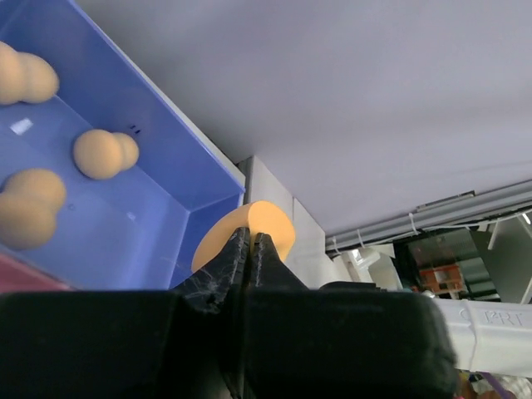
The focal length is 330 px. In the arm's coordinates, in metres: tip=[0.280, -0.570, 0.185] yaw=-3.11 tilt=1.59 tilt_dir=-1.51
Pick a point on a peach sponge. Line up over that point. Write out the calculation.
Peach sponge: at (264, 220)
Spot straight below the gripper: (206, 256)
Error right in the image ≈ 0.001 m
Error up in the image ≈ 0.008 m
Image right, in the arm's axes = (cos(yaw), sin(yaw)) = (cos(-3.11), sin(-3.11)) = (-1.000, -0.032)
Image up, in the arm's axes = (-sin(yaw), cos(yaw)) = (0.032, -1.000)
Move = error right × image right + error up × image up = 0.001 × (-1.000, -0.032) + 0.008 × (0.032, -1.000) = (-0.001, -0.008) m
Target = tip + move = (0.280, -0.570) + (-0.001, -0.008) = (0.279, -0.578) m
Distance to move = √((-0.001)² + (-0.008)²) = 0.008 m
Lined up already (within 0.02 m)? 0.008 < 0.02, so yes
